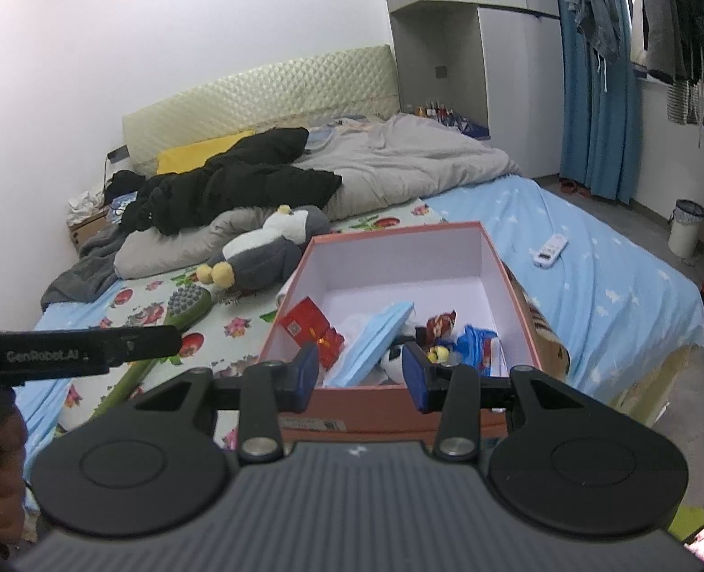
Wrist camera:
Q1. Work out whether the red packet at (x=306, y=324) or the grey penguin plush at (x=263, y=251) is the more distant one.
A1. the grey penguin plush

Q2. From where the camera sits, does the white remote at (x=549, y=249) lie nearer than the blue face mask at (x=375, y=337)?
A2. no

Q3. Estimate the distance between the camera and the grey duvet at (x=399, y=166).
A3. approx. 100.0 cm

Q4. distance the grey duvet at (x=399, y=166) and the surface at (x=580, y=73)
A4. approx. 183.9 cm

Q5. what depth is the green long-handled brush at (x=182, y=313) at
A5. approx. 63.3 cm

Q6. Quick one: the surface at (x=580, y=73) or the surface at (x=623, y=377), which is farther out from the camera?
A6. the surface at (x=580, y=73)

